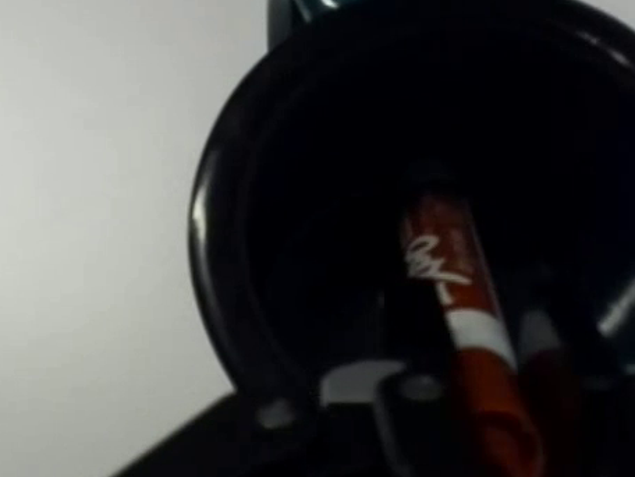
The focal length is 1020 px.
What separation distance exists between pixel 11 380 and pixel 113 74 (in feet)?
0.294

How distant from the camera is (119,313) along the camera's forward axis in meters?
0.268

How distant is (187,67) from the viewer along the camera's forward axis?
29.1 centimetres

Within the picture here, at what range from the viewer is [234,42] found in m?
0.294

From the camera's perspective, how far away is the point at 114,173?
0.917 ft

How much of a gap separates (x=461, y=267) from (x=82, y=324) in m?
0.119

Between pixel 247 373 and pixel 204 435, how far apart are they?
0.188 feet

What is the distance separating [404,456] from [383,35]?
0.106 metres

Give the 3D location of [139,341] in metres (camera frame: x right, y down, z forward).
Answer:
(-0.047, 0.027, 0.266)

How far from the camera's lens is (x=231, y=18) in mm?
296

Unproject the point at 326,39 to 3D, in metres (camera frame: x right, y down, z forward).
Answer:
(0.002, -0.038, 0.194)

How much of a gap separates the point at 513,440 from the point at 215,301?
59mm

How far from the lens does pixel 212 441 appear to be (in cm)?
11.5

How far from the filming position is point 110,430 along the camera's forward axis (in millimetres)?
259

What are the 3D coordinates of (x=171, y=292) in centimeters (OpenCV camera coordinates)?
(-3.9, 1.4, 27.1)

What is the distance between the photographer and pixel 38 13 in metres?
0.292

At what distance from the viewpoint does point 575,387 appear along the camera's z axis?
0.136 m
